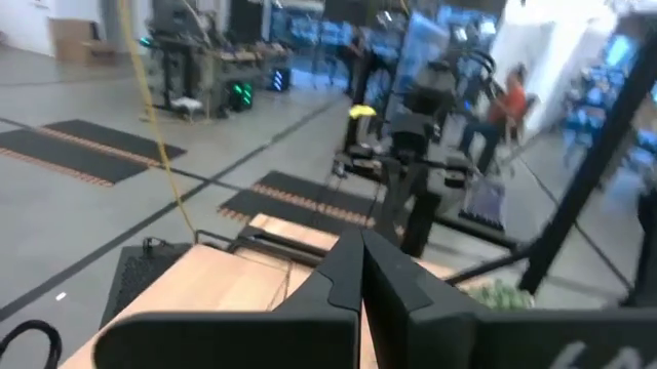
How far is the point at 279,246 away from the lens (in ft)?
3.027

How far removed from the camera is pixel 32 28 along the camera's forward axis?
4.929 metres

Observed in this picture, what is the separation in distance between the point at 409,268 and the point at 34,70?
6425 millimetres

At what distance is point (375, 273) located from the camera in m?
0.082

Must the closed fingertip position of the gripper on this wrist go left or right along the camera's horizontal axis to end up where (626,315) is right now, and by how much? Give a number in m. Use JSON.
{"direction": "right", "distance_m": 0.022}

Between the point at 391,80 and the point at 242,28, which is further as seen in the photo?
the point at 242,28

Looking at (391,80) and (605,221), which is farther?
(605,221)

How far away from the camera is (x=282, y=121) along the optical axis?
4.897 m

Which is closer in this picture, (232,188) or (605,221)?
(232,188)

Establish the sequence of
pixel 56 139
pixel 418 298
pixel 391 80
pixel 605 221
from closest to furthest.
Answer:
pixel 418 298
pixel 391 80
pixel 56 139
pixel 605 221

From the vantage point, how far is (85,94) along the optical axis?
13.885 ft

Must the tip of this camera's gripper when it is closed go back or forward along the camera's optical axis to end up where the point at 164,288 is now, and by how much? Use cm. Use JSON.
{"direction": "forward", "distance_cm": 43.9}

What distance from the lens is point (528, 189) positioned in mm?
3945

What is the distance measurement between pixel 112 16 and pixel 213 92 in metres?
2.546

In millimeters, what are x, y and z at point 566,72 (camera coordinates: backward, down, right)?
(-4447, -1562, 3178)

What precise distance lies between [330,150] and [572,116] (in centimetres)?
342.7

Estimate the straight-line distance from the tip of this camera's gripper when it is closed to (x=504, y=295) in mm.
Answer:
735

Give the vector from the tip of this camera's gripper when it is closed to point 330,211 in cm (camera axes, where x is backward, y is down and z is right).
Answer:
(-271.2, 18.4, -1.8)

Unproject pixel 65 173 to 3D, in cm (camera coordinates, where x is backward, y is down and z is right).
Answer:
(-264.0, -11.2, -213.2)

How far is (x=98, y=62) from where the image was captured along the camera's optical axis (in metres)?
5.246

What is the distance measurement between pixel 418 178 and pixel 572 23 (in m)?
5.161

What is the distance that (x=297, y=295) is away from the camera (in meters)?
0.065

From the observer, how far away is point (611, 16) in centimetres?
408.2

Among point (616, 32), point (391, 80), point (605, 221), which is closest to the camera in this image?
point (391, 80)

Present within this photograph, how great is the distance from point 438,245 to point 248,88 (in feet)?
11.947

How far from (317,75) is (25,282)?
472.2 centimetres

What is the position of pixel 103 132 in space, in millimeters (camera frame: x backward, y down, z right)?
(-3426, -572, -2368)
